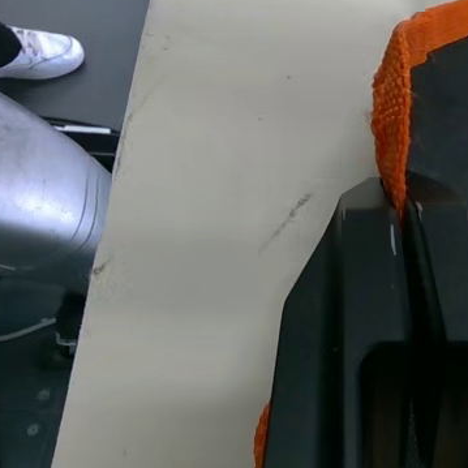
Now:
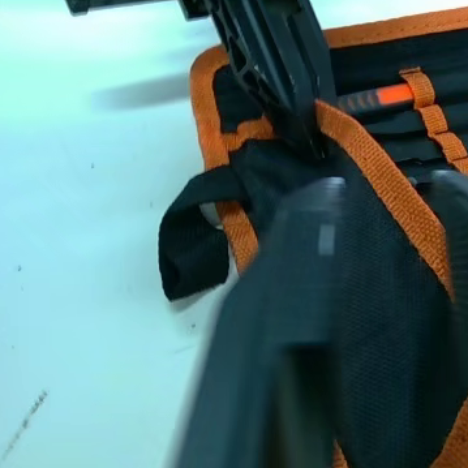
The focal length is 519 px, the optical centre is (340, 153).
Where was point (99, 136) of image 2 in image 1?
out of view
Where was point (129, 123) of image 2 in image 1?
out of view
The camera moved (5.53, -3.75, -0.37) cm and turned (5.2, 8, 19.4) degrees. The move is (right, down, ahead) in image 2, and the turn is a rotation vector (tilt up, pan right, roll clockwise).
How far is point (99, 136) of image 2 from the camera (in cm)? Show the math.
Same point in image 1: out of view, so can't triangulate
Estimated depth ≈ 18.5 cm
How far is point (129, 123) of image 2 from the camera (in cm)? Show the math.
Same point in image 1: out of view, so can't triangulate
Estimated depth ≈ 19.1 cm
